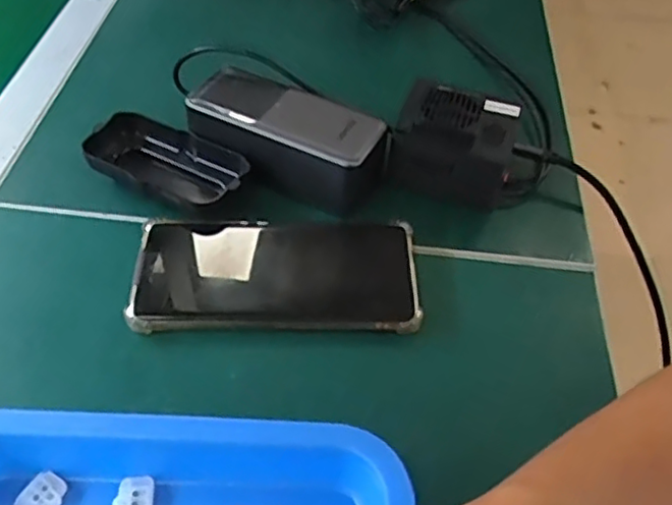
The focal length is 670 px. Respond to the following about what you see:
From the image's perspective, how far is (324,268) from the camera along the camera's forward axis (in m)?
0.40

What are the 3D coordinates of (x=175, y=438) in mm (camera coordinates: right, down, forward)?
(-76, 88, 318)

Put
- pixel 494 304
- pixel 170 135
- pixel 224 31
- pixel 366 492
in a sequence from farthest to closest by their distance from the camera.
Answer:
1. pixel 224 31
2. pixel 170 135
3. pixel 494 304
4. pixel 366 492

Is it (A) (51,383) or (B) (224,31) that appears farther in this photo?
(B) (224,31)

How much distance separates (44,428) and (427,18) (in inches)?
18.56

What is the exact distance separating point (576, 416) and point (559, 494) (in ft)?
0.43

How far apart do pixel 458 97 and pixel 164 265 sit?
219 millimetres

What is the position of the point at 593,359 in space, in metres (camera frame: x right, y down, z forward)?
(0.146, 0.061, 0.381)

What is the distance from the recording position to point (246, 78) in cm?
46.2

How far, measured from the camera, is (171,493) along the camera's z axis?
0.32 meters

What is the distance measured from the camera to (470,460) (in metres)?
0.35

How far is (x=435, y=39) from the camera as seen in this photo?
596 mm

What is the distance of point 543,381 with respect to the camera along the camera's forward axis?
0.38 metres

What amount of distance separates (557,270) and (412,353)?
0.388 feet

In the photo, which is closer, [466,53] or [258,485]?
[258,485]

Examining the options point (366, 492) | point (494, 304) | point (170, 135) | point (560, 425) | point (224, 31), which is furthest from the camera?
point (224, 31)

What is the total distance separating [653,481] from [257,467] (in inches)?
6.79

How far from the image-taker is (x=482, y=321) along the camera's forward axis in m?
0.40

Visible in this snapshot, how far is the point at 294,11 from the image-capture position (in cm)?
58.9

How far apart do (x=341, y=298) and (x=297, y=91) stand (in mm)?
150

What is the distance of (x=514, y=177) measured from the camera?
0.48 metres

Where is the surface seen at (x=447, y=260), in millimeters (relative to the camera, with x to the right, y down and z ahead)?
(71, 5, 429)

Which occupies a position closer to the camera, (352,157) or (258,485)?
(258,485)
